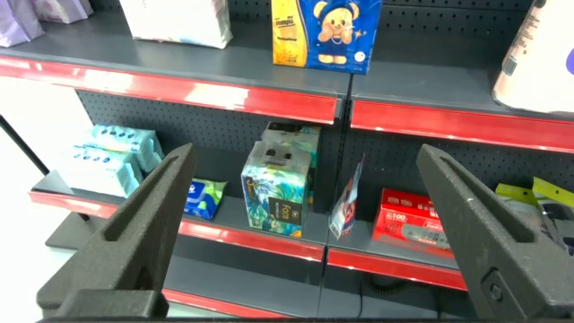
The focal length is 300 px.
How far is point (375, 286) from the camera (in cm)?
97.6
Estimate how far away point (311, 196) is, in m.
0.77
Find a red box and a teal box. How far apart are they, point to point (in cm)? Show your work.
Red box: at (407, 221), depth ≈ 64.3 cm
Teal box: at (275, 169), depth ≈ 61.5 cm
Offset in the image plane ≈ 30.8 cm
Depth offset = 64.3 − 61.5 = 2.8 cm
Total distance = √(offset in the image plane² + depth offset²) = √(30.8² + 2.8²) = 30.9 cm
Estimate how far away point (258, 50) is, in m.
0.56
